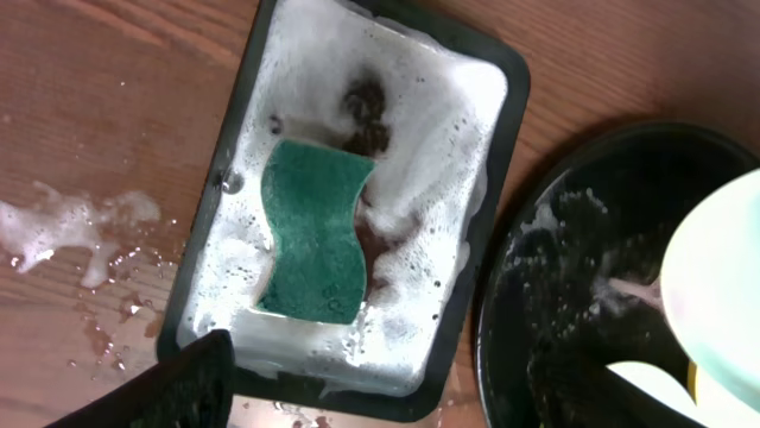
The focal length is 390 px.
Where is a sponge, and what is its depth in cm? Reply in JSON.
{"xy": [311, 232], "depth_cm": 25.1}
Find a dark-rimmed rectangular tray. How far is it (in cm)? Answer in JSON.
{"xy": [355, 403], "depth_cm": 26.5}
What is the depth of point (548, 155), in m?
0.323
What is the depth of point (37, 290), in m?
0.241
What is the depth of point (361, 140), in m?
0.275
